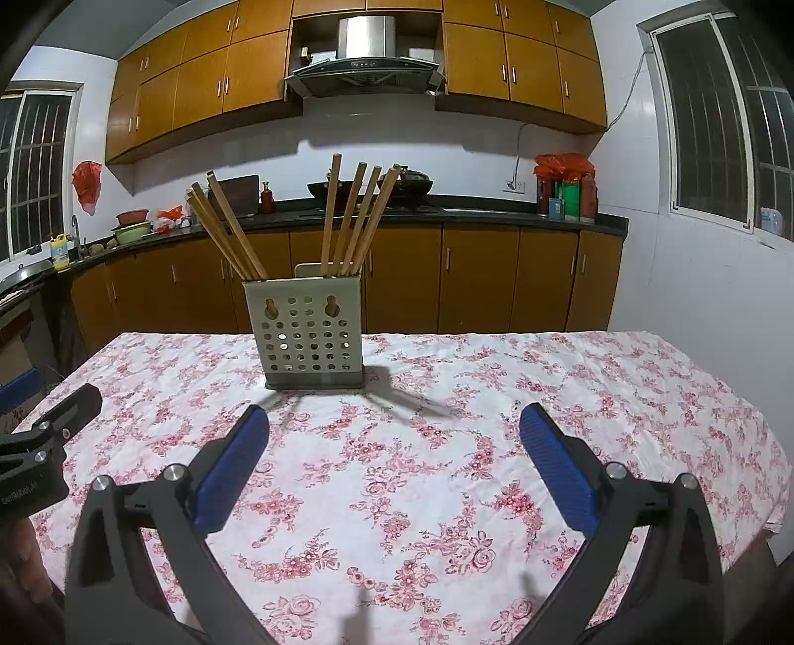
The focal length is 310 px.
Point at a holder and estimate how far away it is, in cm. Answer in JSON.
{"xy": [307, 316], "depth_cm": 33.4}
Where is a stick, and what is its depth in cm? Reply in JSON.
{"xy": [392, 173], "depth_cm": 24.5}
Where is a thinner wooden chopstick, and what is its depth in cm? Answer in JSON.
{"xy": [323, 269], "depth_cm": 31.2}
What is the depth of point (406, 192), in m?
1.577
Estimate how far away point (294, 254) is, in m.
1.477
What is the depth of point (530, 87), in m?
1.289
